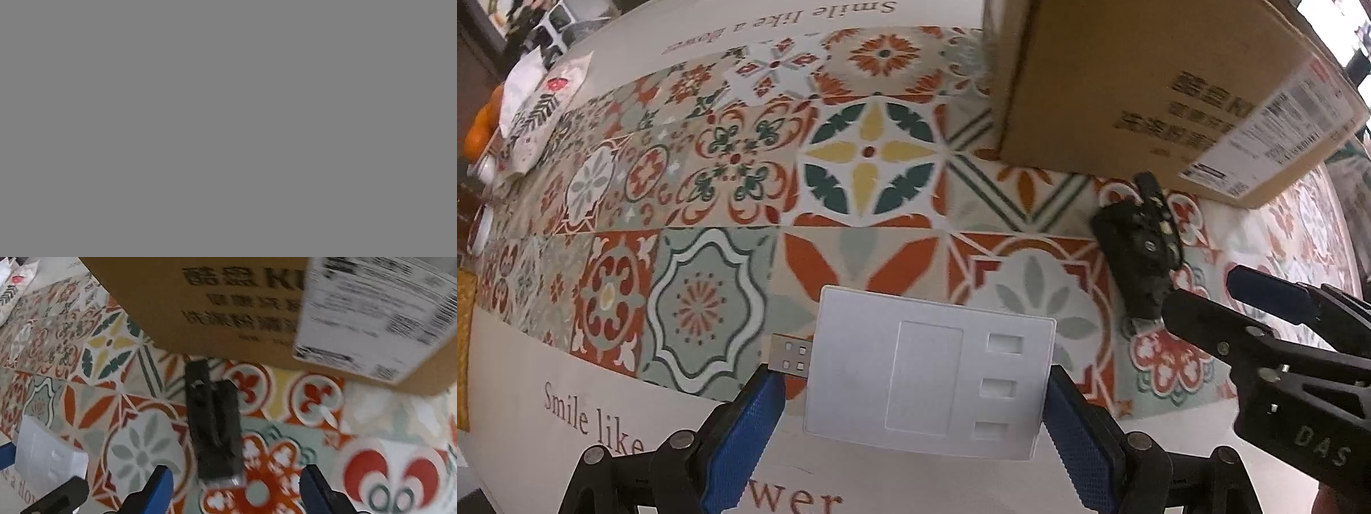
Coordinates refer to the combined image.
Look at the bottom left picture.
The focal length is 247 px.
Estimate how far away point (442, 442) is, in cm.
13.1
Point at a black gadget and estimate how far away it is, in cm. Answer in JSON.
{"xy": [216, 431], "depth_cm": 13.6}
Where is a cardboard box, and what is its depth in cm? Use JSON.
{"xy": [272, 263], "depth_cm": 8.4}
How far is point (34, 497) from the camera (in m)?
0.191
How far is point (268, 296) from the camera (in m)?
0.105
